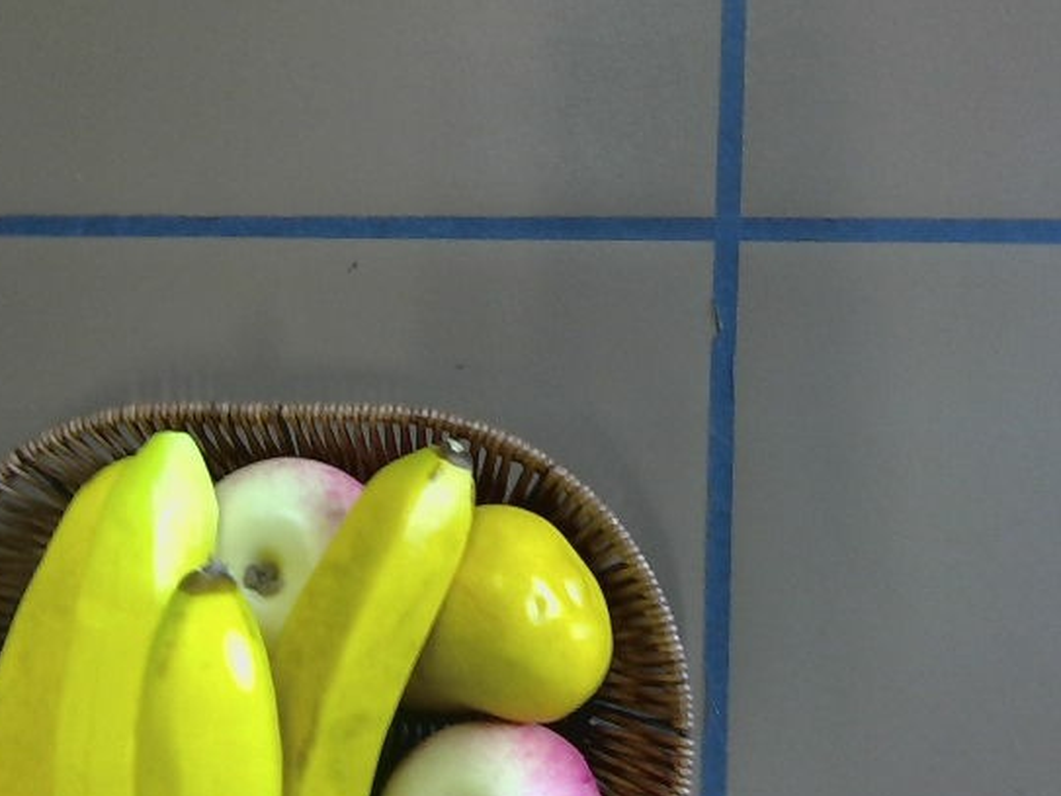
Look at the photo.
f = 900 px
Ignore everything else; how wide is the round yellow fruit? Roughly is fine.
6 cm
checking depth order, the banana at x=210, y=736 or the round yellow fruit nearer the camera?
the banana
